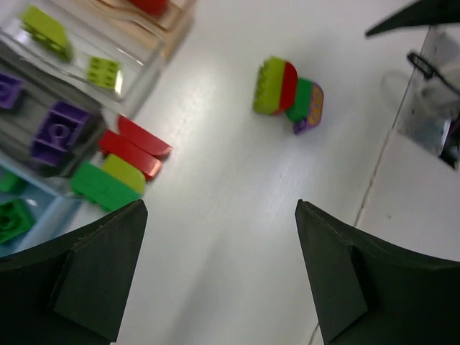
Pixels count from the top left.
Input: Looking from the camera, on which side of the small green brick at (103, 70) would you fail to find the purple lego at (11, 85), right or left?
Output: Right.
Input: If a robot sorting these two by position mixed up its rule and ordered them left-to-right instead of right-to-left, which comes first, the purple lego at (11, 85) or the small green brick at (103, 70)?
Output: The purple lego.
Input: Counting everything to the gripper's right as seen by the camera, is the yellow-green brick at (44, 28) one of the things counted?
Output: No.
